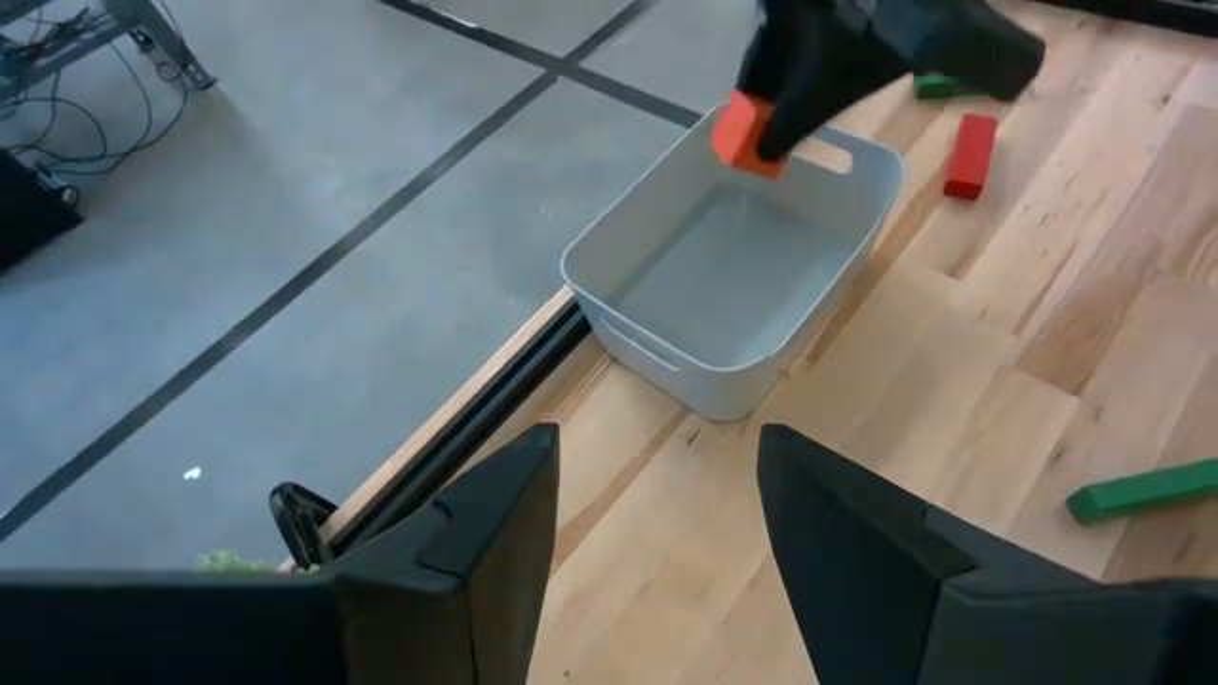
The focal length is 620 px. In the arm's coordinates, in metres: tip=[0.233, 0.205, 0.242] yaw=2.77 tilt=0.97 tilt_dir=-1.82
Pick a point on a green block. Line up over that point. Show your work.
Green block: at (1106, 501)
Where the gripper would land: (722, 662)
Offset right in the picture ≈ 0.198 m
Offset up in the picture ≈ 0.063 m
Picture right, in the arm's axes = (cos(yaw), sin(yaw)) = (cos(2.77), sin(2.77)) = (-0.932, 0.363)
Picture up, in the arm's axes = (-sin(yaw), cos(yaw)) = (-0.363, -0.932)
Move = offset right · picture right + offset up · picture up = 0.198 · (-0.932, 0.363) + 0.063 · (-0.363, -0.932) = (-0.207, 0.013) m
Goal = tip + move = (0.233, 0.205) + (-0.207, 0.013) = (0.026, 0.218) m
Length of the move = √((-0.207)² + 0.013²) = 0.207 m
Lined up before the move (within 0.02 m)? 0.207 ≥ 0.02, so no
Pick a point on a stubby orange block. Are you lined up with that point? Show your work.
Stubby orange block: at (746, 111)
Where the gripper would land: (722, 662)
Offset right in the picture ≈ 0.042 m
Offset up in the picture ≈ 0.230 m
Picture right, in the arm's axes = (cos(yaw), sin(yaw)) = (cos(2.77), sin(2.77)) = (-0.932, 0.363)
Picture up, in the arm's axes = (-sin(yaw), cos(yaw)) = (-0.363, -0.932)
Move = offset right · picture right + offset up · picture up = 0.042 · (-0.932, 0.363) + 0.230 · (-0.363, -0.932) = (-0.123, -0.199) m
Goal = tip + move = (0.233, 0.205) + (-0.123, -0.199) = (0.110, 0.006) m
Length of the move = √((-0.123)² + (-0.199)²) = 0.234 m
Lined up (within 0.02 m)? 0.234 ≥ 0.02, so no
